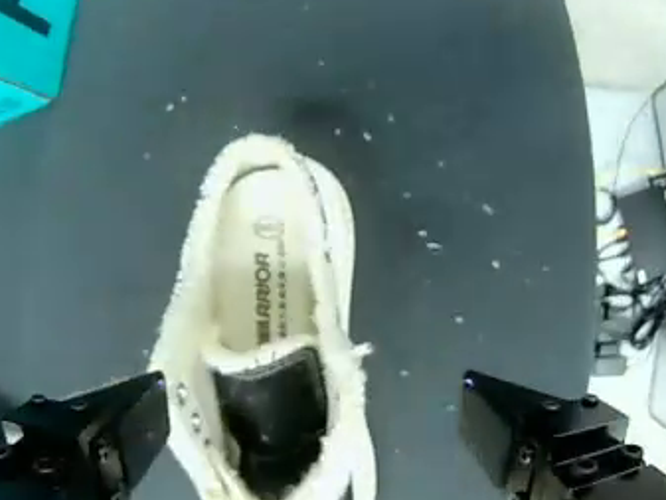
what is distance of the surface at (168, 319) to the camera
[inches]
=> 6.8 in
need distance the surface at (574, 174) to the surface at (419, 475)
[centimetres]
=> 20.4 cm
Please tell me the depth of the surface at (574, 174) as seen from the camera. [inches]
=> 8.5 in
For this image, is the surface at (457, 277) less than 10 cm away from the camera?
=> No
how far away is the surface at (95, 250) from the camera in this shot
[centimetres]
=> 26.9 cm
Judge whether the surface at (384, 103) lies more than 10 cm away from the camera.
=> Yes
